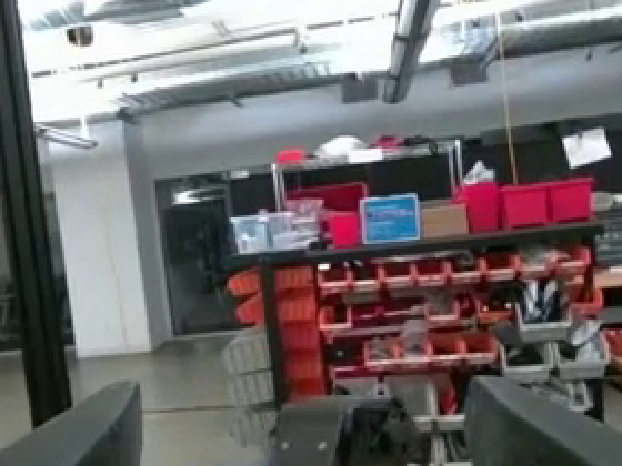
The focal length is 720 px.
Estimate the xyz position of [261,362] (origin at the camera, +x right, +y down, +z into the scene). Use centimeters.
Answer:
(-20.4, 51.7, 282.6)

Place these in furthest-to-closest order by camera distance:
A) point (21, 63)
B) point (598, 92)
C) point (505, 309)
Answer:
point (598, 92)
point (505, 309)
point (21, 63)

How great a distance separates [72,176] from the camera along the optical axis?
596.1 cm

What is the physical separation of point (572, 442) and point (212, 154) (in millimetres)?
5876

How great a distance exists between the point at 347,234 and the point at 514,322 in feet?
2.045

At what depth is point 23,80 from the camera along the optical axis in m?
0.719

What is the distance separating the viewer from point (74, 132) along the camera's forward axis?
591.1 cm

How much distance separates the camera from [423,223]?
8.042 feet

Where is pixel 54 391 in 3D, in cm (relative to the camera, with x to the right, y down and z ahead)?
(-26.6, 16.4, 71.0)

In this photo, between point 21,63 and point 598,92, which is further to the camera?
point 598,92

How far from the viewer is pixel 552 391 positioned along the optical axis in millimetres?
2411

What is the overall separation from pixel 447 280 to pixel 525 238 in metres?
0.285

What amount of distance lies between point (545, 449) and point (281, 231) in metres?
2.815

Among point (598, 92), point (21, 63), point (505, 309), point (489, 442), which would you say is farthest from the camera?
point (598, 92)

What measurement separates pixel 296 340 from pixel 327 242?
39.0 centimetres

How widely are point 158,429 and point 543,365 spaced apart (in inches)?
108.68

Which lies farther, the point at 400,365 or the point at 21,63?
the point at 400,365

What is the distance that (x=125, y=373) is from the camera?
18.188ft

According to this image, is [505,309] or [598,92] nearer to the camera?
[505,309]

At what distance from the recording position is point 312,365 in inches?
104.70

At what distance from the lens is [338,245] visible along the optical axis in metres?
2.512

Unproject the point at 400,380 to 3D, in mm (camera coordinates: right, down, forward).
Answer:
(306, 516, 2518)

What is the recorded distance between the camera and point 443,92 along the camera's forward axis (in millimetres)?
5670
